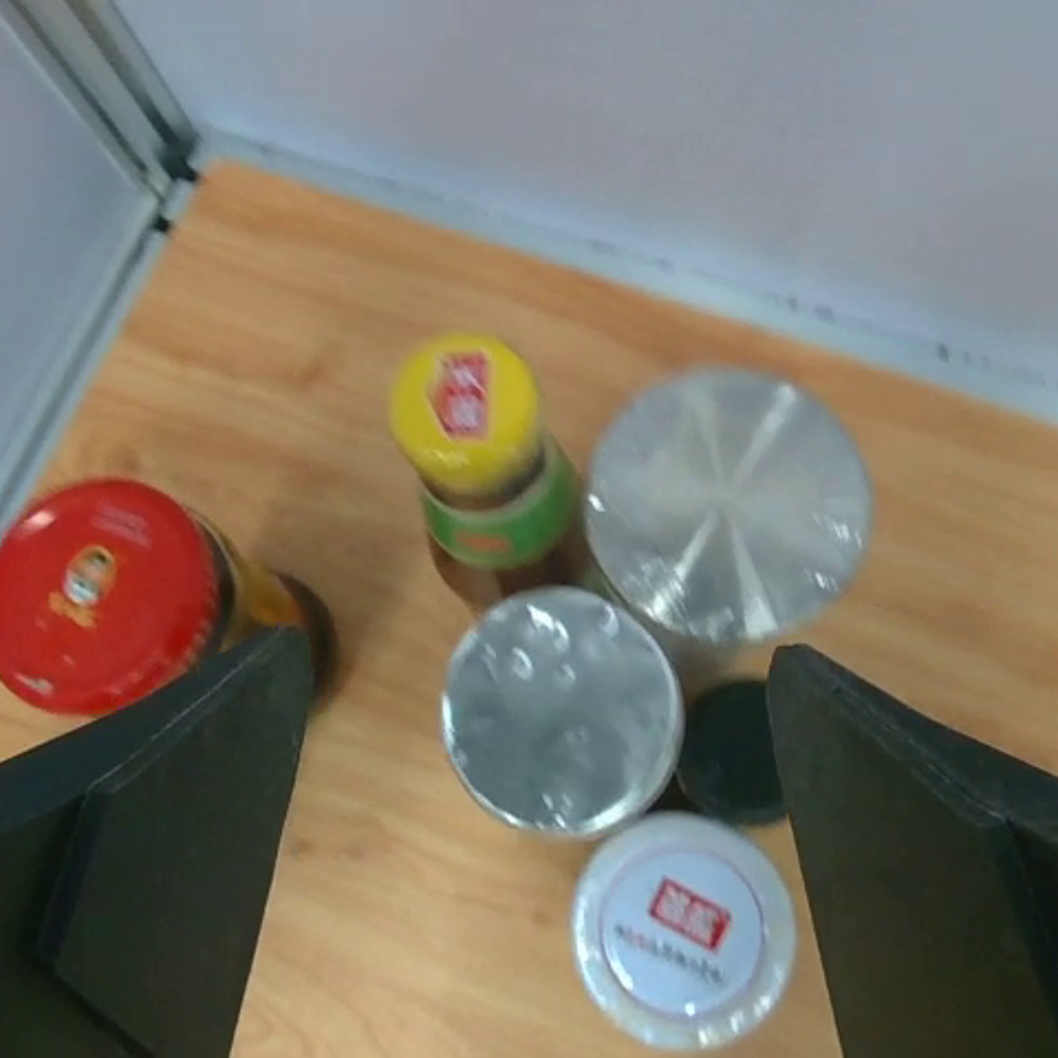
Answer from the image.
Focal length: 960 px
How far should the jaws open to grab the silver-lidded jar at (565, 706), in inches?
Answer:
2.2
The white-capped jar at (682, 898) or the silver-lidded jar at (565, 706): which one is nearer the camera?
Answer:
silver-lidded jar
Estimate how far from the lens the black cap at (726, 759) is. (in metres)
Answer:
0.260
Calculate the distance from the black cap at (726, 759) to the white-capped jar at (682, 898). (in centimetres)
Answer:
4.0
